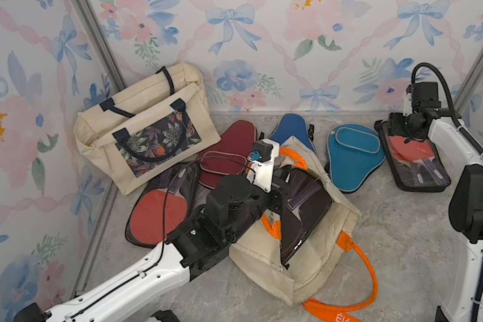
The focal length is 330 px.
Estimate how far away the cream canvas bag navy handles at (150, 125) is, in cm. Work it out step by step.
Edges: (127, 88), (173, 162)
True size ≈ 26.1 cm
Apparent size = √((173 - 127)² + (162 - 88)²) = 87 px
Depth = focal length · true size / apparent size = 330 · 26.1 / 87 = 99.0 cm
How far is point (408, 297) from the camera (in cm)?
83.6
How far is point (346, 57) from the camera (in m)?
1.087
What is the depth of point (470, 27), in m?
1.006
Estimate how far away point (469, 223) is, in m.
0.583
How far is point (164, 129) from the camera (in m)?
1.024
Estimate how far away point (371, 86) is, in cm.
117.5
